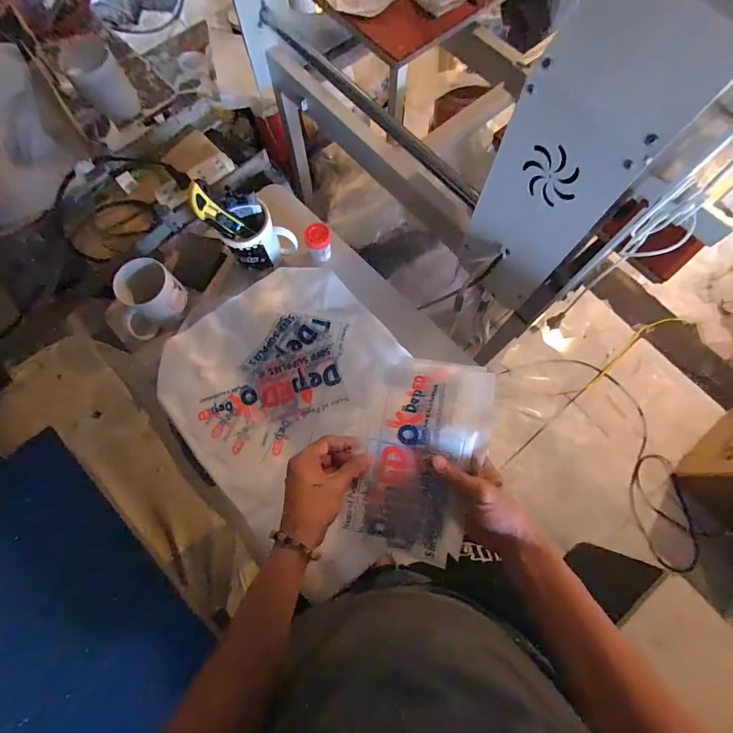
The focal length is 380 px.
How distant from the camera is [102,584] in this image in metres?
0.64

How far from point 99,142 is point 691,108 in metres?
0.88

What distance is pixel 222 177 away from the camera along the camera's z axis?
713mm

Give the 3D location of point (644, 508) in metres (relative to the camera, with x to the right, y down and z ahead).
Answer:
(0.904, 0.463, 1.228)

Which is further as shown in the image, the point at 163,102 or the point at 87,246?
the point at 163,102

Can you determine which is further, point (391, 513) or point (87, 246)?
point (87, 246)

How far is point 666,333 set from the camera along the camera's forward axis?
1358mm

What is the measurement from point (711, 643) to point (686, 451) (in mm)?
658

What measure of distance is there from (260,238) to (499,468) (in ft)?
3.32

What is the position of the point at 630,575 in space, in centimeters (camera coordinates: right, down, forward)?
(62.9, 49.9, 90.0)

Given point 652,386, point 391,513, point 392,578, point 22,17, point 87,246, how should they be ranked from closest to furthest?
point 391,513 < point 392,578 < point 87,246 < point 22,17 < point 652,386

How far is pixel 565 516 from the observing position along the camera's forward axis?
3.818 feet

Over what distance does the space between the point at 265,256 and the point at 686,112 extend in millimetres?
531

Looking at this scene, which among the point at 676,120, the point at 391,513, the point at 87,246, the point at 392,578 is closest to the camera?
the point at 676,120

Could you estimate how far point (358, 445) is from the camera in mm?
462

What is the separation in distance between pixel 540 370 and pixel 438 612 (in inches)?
46.01

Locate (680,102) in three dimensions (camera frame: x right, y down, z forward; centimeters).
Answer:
(27.8, -23.4, 33.4)

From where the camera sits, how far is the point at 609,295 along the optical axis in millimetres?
1422

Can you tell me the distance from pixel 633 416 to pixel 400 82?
4.381 ft

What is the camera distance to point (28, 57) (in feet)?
2.11

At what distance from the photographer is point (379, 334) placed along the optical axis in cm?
58.5

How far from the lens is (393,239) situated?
1155 millimetres

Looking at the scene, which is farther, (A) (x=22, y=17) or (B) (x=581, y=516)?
(B) (x=581, y=516)
